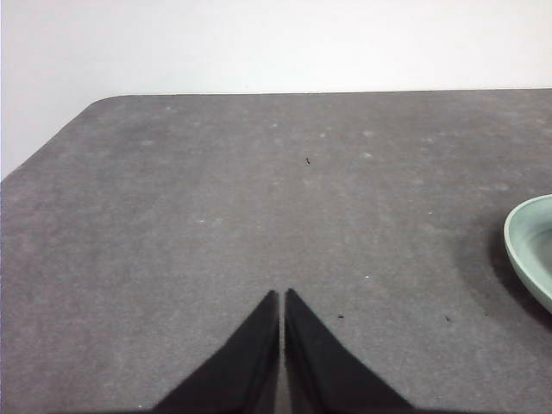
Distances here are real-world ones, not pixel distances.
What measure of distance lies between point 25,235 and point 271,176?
0.787 feet

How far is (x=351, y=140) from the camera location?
525mm

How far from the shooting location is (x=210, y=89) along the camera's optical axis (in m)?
0.682

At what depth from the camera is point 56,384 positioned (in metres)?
0.226

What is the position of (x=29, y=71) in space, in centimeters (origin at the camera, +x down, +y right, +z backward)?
(-22.6, -41.8, -65.0)

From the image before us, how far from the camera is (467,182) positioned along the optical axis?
426 millimetres

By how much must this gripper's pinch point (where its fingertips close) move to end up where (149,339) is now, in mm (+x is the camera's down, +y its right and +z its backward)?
(55, -86, -130)

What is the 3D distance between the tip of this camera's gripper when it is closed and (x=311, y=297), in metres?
0.165

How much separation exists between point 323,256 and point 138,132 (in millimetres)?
356

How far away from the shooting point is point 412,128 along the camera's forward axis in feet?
1.830

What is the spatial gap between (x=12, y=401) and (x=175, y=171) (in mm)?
277

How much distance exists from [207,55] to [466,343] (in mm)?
580

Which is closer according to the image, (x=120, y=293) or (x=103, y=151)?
(x=120, y=293)

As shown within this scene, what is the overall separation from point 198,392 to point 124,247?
0.284m

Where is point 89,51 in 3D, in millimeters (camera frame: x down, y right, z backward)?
(-255, -314, -641)

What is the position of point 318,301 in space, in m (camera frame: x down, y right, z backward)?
(0.067, 0.026, -0.280)

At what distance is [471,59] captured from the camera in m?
0.679

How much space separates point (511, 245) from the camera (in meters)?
0.292

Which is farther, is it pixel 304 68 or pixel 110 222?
pixel 304 68

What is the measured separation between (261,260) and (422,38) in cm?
53.3

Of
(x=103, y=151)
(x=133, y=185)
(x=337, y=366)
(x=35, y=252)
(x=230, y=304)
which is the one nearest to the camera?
(x=337, y=366)

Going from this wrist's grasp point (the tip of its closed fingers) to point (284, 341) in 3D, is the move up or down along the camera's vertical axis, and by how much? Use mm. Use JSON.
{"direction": "down", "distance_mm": 54}

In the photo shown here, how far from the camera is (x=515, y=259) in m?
0.280

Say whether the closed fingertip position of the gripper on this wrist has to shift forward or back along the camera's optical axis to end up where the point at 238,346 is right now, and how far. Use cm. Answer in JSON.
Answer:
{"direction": "back", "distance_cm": 3.6}

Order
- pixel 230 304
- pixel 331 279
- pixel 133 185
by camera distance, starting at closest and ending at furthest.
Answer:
pixel 230 304 < pixel 331 279 < pixel 133 185

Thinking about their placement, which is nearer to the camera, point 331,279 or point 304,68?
point 331,279

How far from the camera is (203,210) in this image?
14.89 inches
